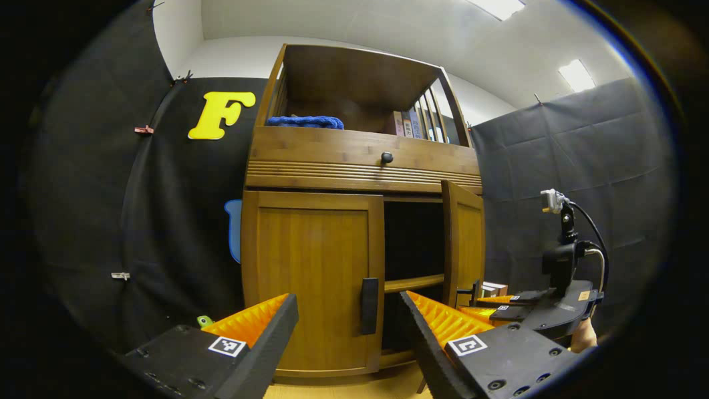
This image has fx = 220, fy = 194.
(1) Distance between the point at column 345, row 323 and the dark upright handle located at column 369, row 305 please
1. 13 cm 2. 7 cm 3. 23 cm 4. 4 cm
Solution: 2
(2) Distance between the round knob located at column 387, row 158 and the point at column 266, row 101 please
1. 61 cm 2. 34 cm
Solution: 2
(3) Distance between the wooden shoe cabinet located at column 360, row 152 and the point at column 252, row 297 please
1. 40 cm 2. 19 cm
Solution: 1
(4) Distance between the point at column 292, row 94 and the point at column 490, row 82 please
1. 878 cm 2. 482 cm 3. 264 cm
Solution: 3
